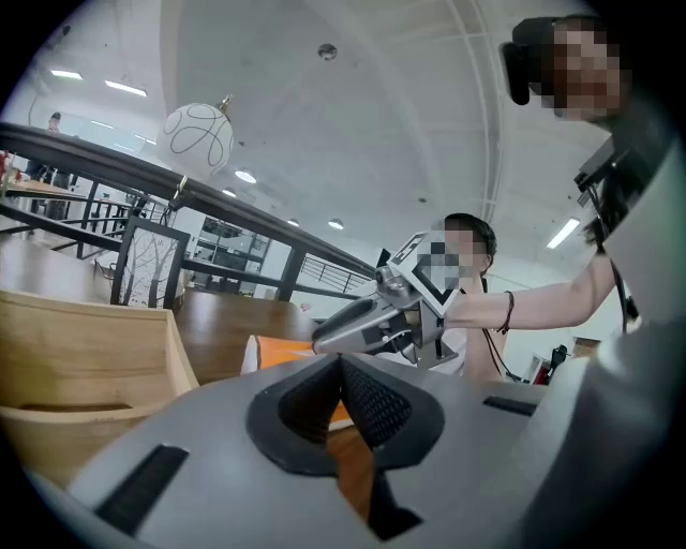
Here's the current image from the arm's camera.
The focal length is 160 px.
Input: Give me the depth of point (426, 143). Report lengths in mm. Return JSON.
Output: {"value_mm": 2127}
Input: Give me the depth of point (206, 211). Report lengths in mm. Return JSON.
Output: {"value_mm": 377}
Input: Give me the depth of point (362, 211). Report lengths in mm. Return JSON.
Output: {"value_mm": 4631}
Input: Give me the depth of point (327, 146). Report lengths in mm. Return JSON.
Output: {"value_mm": 2763}
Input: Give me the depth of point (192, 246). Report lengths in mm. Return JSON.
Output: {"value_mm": 4503}
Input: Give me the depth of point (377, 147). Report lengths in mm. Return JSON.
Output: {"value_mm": 2534}
